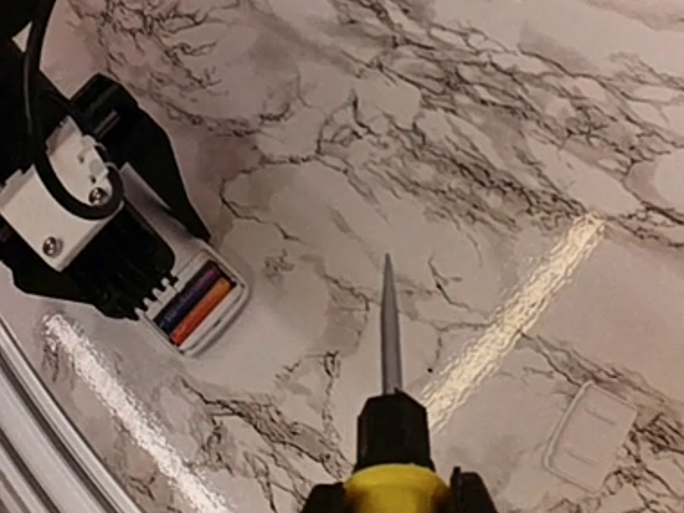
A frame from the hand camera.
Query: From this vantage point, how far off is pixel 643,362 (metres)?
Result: 0.295 m
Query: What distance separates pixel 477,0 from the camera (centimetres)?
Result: 37.7 cm
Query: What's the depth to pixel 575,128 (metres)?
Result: 0.340 m
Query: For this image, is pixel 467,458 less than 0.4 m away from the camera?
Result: Yes
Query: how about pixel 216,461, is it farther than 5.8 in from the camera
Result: Yes
